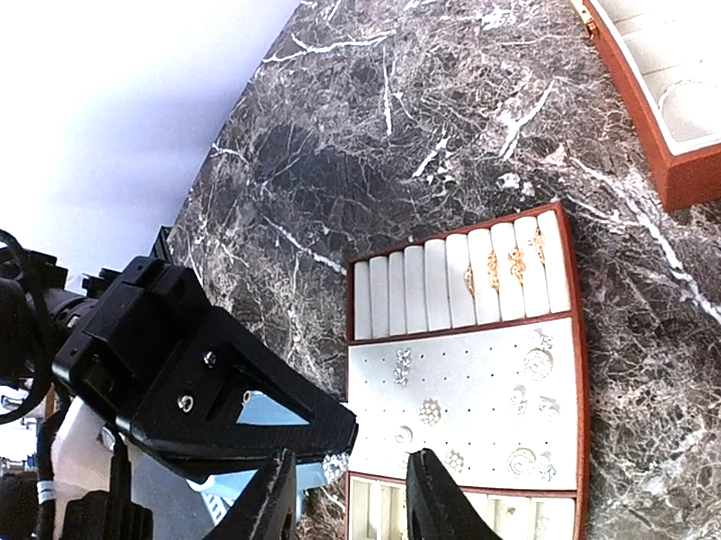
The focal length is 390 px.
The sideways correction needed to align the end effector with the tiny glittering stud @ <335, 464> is 0.6 cm to the left.
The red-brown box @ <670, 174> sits 17.0 cm from the gripper's fingertips.
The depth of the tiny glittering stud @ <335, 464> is 12.8 cm.
